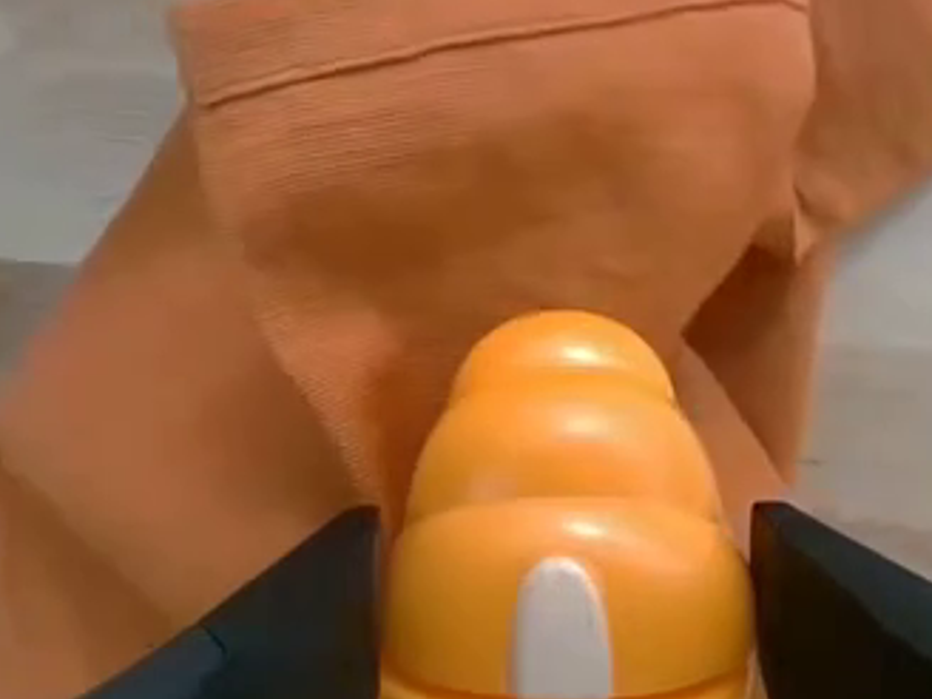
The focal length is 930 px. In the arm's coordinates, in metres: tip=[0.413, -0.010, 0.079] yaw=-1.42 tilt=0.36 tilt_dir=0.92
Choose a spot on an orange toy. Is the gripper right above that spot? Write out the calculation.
Orange toy: at (569, 632)
Spot straight below the gripper: (581, 543)
Offset right in the picture ≈ 0.003 m
Offset up in the picture ≈ -0.003 m
Picture right, in the arm's axes = (cos(yaw), sin(yaw)) = (cos(-1.42), sin(-1.42)) = (0.150, -0.989)
Picture up, in the arm's axes = (-sin(yaw), cos(yaw)) = (0.989, 0.150)
Move = offset right × picture right + offset up × picture up = 0.003 × (0.150, -0.989) + (-0.003) × (0.989, 0.150) = (-0.003, -0.003) m
New position = tip + move = (0.413, -0.010) + (-0.003, -0.003) = (0.410, -0.013) m
Distance to move = √((-0.003)² + (-0.003)²) = 0.004 m
Lined up (within 0.02 m)? 0.004 < 0.02, so yes
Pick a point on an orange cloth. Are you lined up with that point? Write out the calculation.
Orange cloth: at (595, 129)
Spot straight below the gripper: (581, 543)
Offset right in the picture ≈ -0.003 m
Offset up in the picture ≈ 0.052 m
Picture right, in the arm's axes = (cos(yaw), sin(yaw)) = (cos(-1.42), sin(-1.42)) = (0.150, -0.989)
Picture up, in the arm's axes = (-sin(yaw), cos(yaw)) = (0.989, 0.150)
Move = offset right × picture right + offset up × picture up = -0.003 × (0.150, -0.989) + 0.052 × (0.989, 0.150) = (0.051, 0.011) m
New position = tip + move = (0.413, -0.010) + (0.051, 0.011) = (0.464, 0.001) m
Distance to move = √(0.051² + 0.011²) = 0.052 m
Lined up (within 0.02 m)? 0.052 ≥ 0.02, so no
